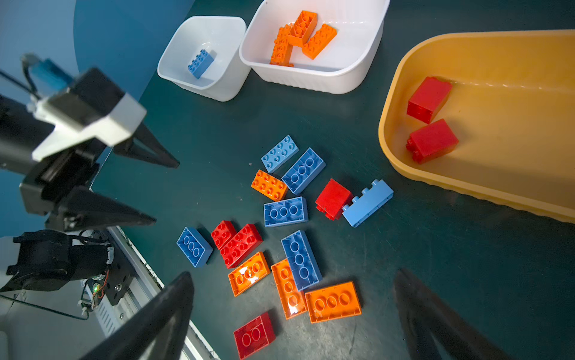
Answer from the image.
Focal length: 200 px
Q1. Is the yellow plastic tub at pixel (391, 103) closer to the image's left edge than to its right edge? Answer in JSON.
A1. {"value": "no"}

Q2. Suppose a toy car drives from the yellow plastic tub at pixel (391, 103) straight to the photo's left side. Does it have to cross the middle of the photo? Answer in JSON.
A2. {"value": "yes"}

